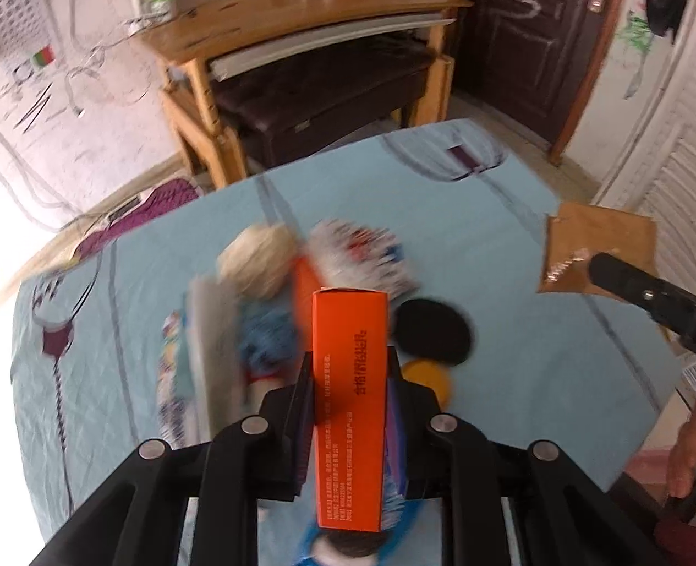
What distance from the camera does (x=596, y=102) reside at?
1.106 meters

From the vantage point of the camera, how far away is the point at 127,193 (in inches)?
50.07

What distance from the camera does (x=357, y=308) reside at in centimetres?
11.0

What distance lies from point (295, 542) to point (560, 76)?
1.925 meters

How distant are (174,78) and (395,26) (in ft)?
2.812

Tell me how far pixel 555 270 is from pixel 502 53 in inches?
73.77

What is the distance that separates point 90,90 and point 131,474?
1436mm

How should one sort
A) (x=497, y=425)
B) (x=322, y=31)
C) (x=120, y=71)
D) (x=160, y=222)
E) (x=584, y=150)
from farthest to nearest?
(x=584, y=150)
(x=120, y=71)
(x=322, y=31)
(x=160, y=222)
(x=497, y=425)

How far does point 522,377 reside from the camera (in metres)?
0.211

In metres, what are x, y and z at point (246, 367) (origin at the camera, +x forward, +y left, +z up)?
(0.180, 0.057, -0.047)

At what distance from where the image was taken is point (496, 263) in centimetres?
26.3

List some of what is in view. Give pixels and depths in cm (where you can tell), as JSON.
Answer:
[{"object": "brown packet", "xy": [597, 246], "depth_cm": 15.6}, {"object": "pale paper ball", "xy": [259, 257], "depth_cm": 20.7}, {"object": "yellow lid", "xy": [427, 379]}, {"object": "blue biscuit packet", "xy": [341, 563], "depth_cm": 12.4}, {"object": "black disc", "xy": [435, 332], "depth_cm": 22.6}, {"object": "orange box", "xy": [350, 398], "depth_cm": 10.6}]

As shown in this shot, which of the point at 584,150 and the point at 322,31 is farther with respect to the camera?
the point at 584,150

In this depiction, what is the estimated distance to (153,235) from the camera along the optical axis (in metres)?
0.269

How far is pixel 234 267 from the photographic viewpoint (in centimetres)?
20.8

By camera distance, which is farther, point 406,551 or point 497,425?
point 497,425

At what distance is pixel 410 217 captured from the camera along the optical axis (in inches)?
11.22

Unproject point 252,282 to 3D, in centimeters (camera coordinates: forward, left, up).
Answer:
(21.0, 6.1, 0.0)
